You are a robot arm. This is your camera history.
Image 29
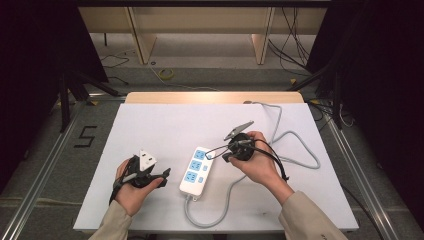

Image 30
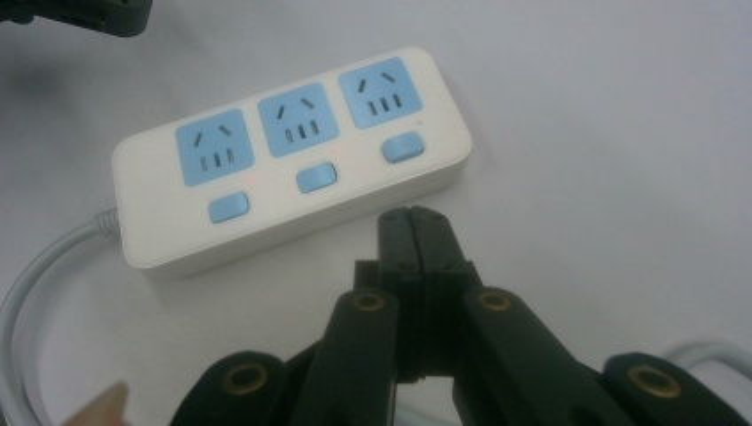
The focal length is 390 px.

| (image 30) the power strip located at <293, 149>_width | 73 mm |
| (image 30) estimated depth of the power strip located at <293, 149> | 180 mm |
